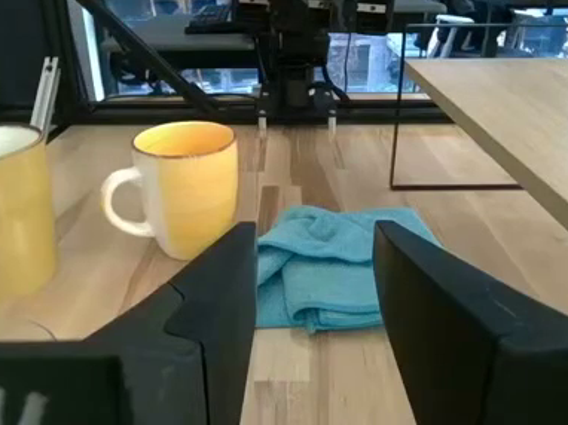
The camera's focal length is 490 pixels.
Input: Which gripper side, left or right, should face away from the cream mug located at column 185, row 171 for a sideways push, as the camera sees it?
Output: right
Input: In the camera image, if the gripper moves a little to the right, is it moving toward or away from the cream mug?
Output: away from
